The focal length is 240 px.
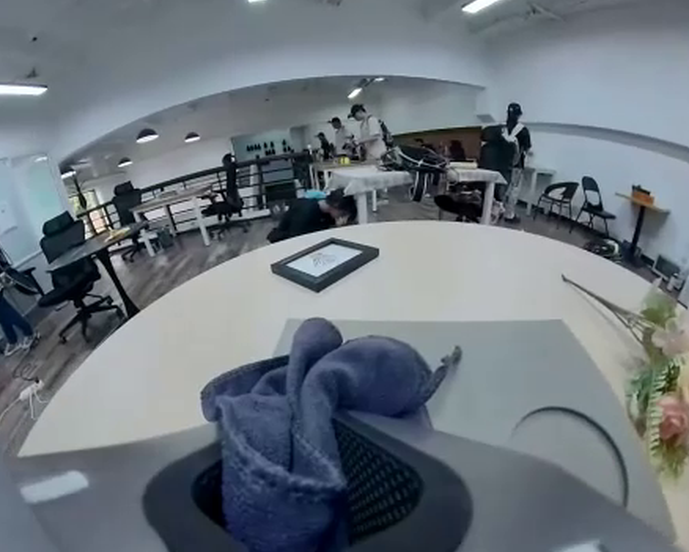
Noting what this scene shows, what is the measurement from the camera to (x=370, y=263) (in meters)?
0.403

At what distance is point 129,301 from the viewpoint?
132.1 centimetres

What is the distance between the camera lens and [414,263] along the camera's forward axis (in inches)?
15.65

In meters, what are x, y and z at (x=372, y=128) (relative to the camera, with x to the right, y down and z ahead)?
(0.453, -2.186, 3.247)

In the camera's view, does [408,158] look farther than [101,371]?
Yes

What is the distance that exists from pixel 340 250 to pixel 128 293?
2.628 metres

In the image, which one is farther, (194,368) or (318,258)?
(318,258)

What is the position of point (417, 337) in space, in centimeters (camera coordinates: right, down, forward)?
(7.9, 6.5, 24.7)

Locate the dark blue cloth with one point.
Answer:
(298, 433)

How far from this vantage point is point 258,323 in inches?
10.85

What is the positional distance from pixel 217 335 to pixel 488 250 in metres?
0.484

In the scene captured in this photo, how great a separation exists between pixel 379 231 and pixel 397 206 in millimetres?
3542

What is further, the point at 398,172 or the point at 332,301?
the point at 398,172

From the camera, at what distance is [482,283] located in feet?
1.094

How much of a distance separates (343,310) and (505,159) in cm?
241.6

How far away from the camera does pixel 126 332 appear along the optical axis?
0.254 metres

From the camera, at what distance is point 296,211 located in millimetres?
1787

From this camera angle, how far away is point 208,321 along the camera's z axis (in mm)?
279
